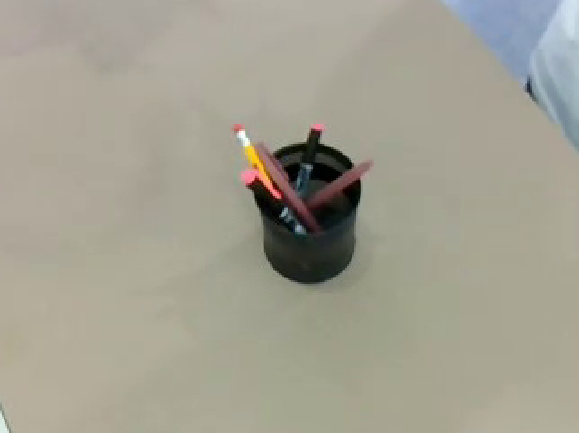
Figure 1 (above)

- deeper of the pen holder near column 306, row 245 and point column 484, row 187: Point column 484, row 187
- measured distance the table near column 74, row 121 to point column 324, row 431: 0.408 m
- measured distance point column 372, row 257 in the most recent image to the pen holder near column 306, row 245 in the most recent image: 0.094 m
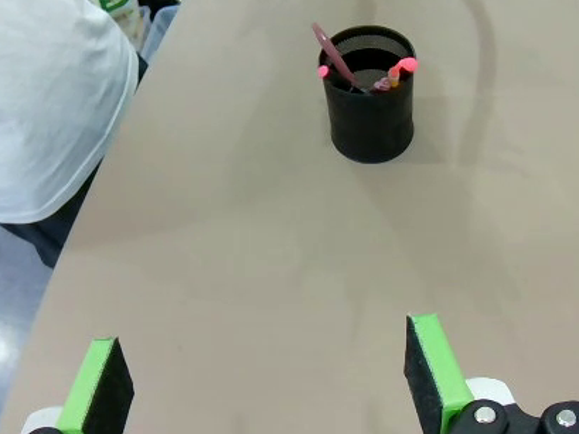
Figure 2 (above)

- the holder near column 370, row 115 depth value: 0.422 m
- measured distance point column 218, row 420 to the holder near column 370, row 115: 0.283 m
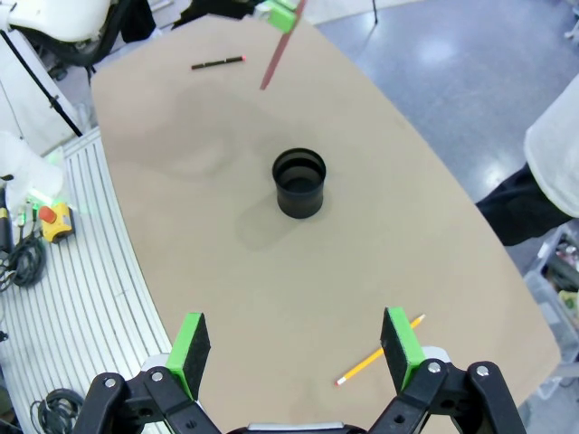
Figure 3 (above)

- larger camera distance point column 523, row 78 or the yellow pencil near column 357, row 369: Point column 523, row 78
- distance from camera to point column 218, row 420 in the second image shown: 0.398 m
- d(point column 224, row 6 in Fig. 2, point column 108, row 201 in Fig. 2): 0.305 m
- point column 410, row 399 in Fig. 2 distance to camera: 0.380 m
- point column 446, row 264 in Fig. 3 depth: 0.528 m
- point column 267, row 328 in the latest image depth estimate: 0.508 m
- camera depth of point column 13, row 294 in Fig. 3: 0.668 m
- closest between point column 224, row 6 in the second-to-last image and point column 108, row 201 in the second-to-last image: Point column 108, row 201 in the second-to-last image
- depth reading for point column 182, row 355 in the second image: 0.430 m
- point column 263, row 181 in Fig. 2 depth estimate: 0.497 m
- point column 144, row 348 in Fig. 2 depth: 0.437 m
